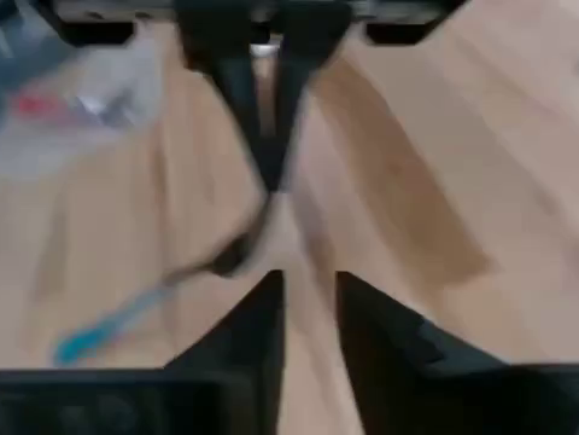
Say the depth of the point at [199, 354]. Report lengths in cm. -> around 6.0 cm
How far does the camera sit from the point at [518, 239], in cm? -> around 19.8 cm
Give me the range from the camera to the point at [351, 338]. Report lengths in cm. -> around 8.9 cm
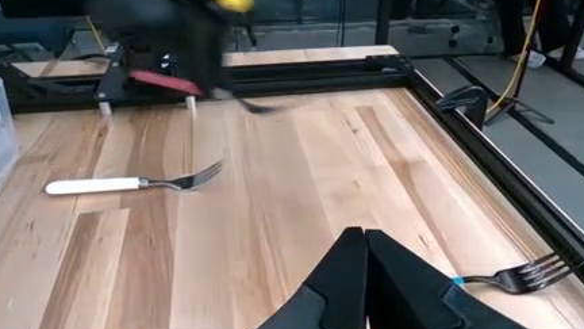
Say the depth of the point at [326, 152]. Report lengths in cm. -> around 49.9 cm
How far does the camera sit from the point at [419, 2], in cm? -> around 350.9 cm
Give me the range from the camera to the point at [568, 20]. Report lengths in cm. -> around 296.5 cm
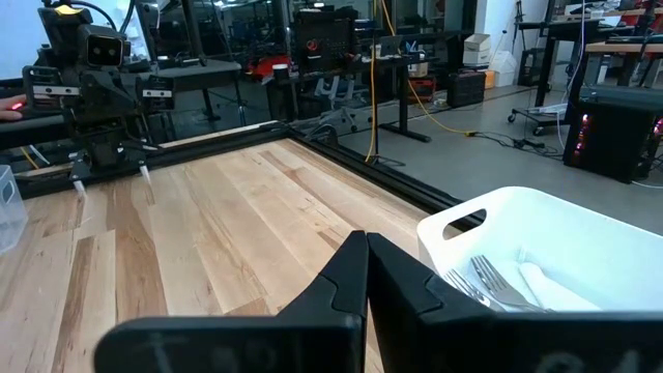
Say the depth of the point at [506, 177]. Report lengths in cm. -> around 255.0 cm
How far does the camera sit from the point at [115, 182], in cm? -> around 61.4 cm
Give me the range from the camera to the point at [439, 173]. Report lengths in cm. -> around 269.9 cm
